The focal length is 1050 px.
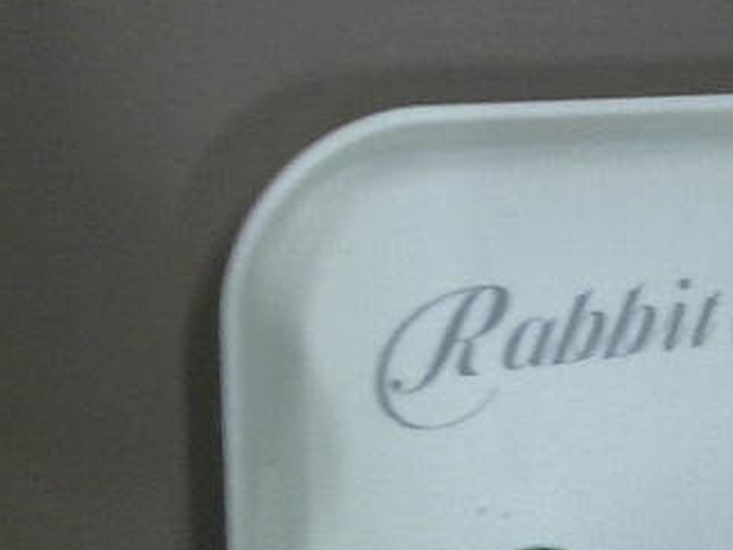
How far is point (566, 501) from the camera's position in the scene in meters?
0.219

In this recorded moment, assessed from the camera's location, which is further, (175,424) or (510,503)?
(510,503)

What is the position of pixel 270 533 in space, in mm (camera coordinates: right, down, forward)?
(-18, 48, 198)

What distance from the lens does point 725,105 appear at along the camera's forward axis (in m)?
0.198

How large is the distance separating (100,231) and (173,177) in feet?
0.050

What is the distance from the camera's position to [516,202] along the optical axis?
0.666 feet

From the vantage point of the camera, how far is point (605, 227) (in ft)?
0.686

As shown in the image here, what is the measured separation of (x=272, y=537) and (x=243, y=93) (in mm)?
81

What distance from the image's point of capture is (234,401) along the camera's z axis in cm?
18.2

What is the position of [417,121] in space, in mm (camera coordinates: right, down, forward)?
(9, -27, 182)

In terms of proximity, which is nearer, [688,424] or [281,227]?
[281,227]

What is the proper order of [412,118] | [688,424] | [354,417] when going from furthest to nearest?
1. [688,424]
2. [354,417]
3. [412,118]

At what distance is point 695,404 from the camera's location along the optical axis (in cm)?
22.3

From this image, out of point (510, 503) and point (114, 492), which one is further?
point (510, 503)

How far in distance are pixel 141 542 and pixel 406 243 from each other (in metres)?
0.073

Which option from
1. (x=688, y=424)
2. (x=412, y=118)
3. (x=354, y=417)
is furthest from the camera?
(x=688, y=424)

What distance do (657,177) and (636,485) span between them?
0.066 meters

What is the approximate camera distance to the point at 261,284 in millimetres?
187

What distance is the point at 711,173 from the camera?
213 millimetres

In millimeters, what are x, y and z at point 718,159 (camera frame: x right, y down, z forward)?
(73, -24, 213)

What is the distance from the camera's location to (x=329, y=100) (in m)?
0.191

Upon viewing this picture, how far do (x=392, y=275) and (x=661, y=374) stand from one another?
64 mm

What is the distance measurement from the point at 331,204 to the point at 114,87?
4.3cm
